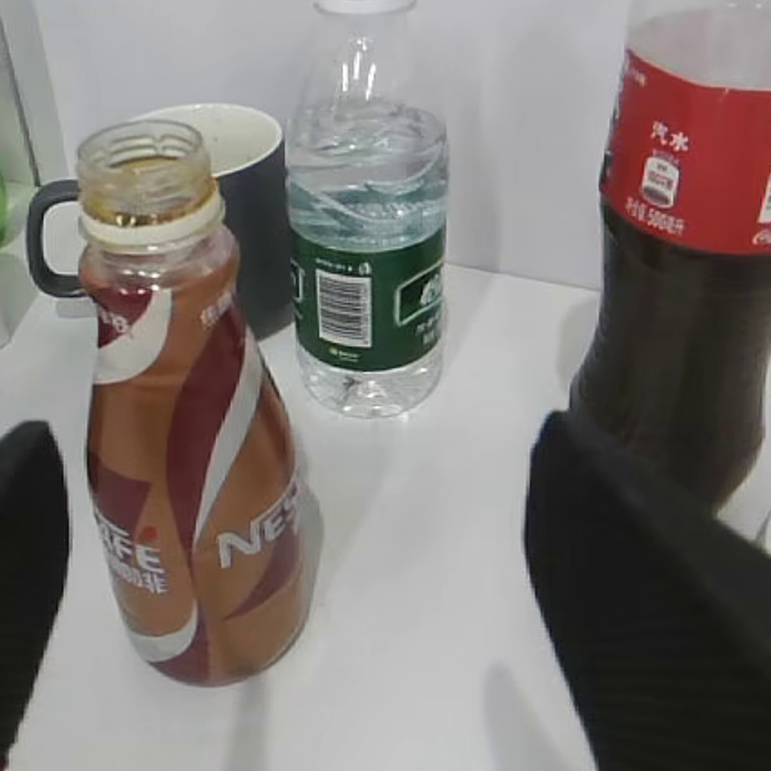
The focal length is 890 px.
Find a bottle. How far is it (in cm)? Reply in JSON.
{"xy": [367, 140], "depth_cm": 29.3}
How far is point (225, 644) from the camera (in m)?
0.239
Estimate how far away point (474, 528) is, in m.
0.295
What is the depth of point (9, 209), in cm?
50.7
